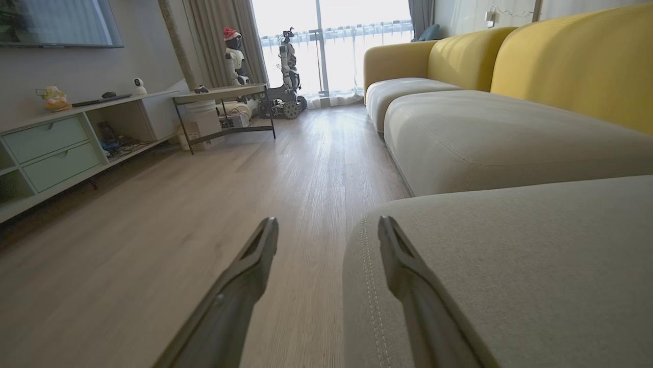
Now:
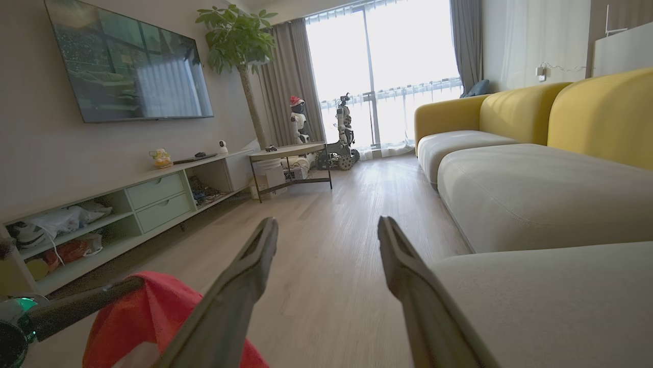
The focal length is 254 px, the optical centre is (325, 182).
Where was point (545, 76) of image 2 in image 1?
[493, 22]
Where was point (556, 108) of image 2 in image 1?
[502, 53]
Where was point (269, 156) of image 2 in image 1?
[197, 97]
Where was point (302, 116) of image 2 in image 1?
[239, 53]
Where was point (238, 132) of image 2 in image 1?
[160, 69]
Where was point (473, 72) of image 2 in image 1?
[424, 15]
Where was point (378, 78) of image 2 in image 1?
[326, 12]
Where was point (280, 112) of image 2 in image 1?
[212, 46]
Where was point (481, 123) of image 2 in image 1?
[429, 71]
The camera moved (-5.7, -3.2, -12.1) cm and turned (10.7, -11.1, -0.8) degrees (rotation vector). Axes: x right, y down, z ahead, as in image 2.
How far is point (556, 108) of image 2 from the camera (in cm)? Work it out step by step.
Same point in image 1: (502, 53)
Lens distortion: too large to triangulate
Depth by eye ≈ 132.8 cm
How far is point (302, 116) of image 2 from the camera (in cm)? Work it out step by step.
Same point in image 1: (239, 53)
Lens distortion: small
With the camera's turn undone = (239, 53) rotated by (-10.7, 11.1, 0.8) degrees = (296, 111)
Shift in x = 296 - 302 = -6 px, too small to triangulate
Depth by eye ≈ 357.4 cm
